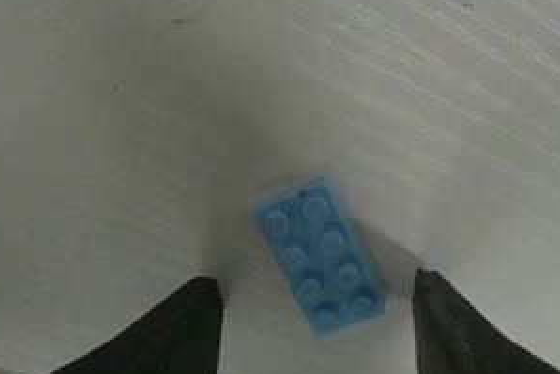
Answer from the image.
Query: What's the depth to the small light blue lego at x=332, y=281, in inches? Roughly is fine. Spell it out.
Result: six inches
